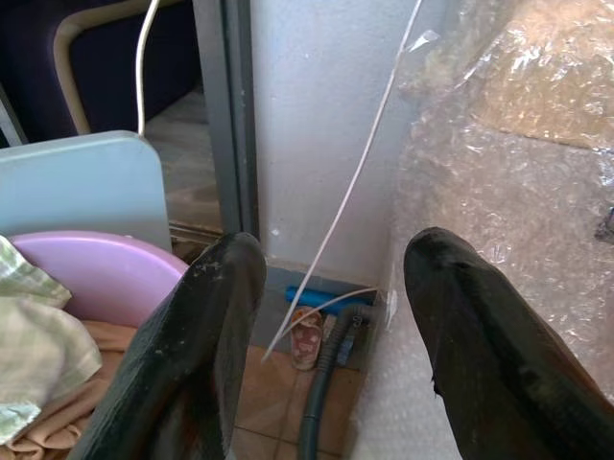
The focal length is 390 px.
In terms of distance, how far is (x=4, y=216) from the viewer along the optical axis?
378 millimetres

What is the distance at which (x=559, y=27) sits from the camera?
0.437 feet

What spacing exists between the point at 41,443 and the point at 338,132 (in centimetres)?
67.9

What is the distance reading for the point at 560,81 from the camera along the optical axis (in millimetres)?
139

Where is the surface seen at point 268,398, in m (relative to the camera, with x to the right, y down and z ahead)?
(-0.102, 0.386, 0.890)

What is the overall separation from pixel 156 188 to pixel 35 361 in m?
0.222

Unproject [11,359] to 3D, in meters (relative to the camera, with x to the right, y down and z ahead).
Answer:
(-0.222, 0.096, 0.285)

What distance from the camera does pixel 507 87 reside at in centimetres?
14.8

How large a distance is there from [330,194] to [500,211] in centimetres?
71.4

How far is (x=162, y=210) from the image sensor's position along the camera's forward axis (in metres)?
0.471

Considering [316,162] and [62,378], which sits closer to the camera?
[62,378]

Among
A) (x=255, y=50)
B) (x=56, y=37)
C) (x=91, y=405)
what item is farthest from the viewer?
(x=56, y=37)

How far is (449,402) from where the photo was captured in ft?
0.260

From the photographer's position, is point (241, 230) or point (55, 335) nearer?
point (55, 335)

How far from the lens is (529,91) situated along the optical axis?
0.144 meters

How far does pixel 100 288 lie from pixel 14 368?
12.1 cm

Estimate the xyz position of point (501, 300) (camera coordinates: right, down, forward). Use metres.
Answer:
(0.033, 0.012, 0.068)

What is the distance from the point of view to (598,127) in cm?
14.1

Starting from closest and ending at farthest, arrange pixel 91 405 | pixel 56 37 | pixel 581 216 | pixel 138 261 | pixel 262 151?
pixel 581 216 → pixel 91 405 → pixel 138 261 → pixel 262 151 → pixel 56 37

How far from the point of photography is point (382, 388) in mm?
303

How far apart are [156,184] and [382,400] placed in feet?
1.097

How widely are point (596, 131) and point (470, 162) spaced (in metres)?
0.046

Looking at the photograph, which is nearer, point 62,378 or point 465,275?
point 465,275
